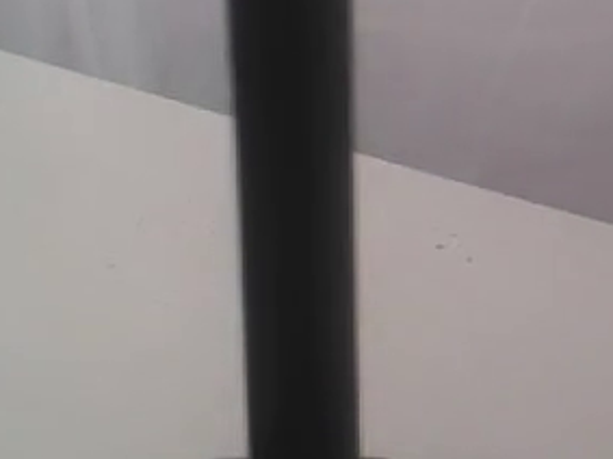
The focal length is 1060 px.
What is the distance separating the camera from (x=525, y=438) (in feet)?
1.537

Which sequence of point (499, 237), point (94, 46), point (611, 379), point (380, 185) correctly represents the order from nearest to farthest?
point (611, 379) < point (499, 237) < point (380, 185) < point (94, 46)

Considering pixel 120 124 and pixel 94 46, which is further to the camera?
pixel 94 46

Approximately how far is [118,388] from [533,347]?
204 millimetres

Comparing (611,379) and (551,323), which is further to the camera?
(551,323)

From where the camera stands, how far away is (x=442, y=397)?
493 millimetres

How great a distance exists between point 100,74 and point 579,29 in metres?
0.501

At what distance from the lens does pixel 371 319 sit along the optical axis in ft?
1.806

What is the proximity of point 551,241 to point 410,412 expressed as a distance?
0.182 meters

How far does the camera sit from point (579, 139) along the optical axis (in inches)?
29.14

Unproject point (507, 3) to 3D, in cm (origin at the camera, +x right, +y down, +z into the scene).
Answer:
(13.6, -15.3, 73.1)

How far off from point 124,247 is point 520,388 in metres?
0.249

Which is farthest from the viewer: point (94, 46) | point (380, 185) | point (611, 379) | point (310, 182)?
point (94, 46)

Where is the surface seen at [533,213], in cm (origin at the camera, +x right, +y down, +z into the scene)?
(13.7, -1.0, 64.9)

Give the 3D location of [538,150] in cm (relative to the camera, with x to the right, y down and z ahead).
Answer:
(16.4, -5.6, 76.3)

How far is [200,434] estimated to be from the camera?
0.473m

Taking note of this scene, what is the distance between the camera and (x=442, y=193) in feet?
2.210

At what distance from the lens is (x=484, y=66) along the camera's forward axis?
0.763 meters

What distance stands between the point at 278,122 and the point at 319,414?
24mm

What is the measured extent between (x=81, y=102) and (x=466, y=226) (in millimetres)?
344

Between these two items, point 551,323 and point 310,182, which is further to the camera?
point 551,323

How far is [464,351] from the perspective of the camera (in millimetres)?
525

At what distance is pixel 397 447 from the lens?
1.521ft
